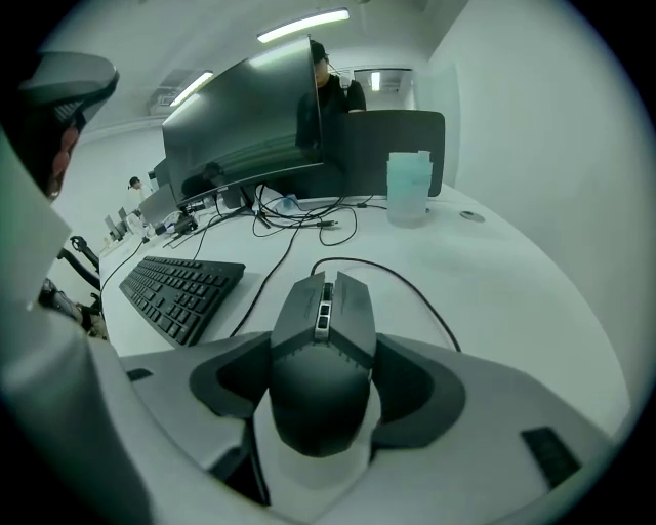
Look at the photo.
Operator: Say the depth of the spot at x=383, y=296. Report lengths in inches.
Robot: 6.3 in
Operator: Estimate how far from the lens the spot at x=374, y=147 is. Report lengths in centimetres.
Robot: 35.2 cm
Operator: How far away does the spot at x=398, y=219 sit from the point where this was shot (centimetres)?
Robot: 27.8 cm
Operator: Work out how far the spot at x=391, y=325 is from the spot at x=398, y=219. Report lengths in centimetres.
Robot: 21.6 cm
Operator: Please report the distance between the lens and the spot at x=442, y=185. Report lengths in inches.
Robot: 23.5 in
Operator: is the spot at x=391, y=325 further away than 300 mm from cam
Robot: no
